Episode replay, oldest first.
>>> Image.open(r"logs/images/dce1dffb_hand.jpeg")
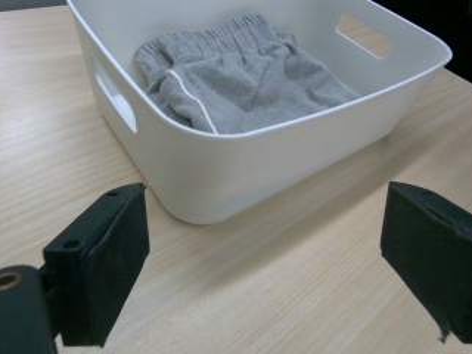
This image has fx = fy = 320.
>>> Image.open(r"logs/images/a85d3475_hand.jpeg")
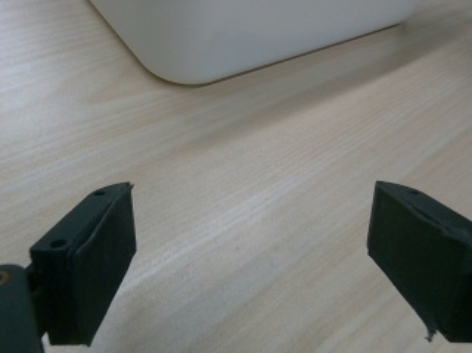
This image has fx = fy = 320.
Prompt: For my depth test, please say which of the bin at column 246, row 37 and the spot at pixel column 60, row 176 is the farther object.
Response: The bin at column 246, row 37.

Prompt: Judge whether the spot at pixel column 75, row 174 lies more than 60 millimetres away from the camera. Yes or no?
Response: Yes.

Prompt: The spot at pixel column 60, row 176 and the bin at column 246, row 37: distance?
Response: 121 millimetres.

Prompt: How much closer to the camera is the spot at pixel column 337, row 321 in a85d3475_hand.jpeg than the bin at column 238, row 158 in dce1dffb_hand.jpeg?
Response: 44 millimetres.

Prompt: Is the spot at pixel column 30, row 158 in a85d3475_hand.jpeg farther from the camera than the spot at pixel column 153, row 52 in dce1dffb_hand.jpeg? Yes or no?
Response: No.

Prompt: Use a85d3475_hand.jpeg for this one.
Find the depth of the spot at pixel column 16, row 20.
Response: 205 millimetres.

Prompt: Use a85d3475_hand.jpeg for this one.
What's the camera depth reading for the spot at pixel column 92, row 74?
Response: 186 millimetres.

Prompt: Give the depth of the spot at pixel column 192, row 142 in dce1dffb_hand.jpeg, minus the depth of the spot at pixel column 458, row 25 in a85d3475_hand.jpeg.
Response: -163 millimetres.

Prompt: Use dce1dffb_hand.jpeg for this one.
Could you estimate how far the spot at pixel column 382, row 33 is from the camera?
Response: 318 millimetres.

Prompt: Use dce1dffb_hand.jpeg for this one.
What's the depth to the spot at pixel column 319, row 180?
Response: 279 millimetres.

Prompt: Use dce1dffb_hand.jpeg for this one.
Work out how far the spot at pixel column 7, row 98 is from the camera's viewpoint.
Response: 280 millimetres.

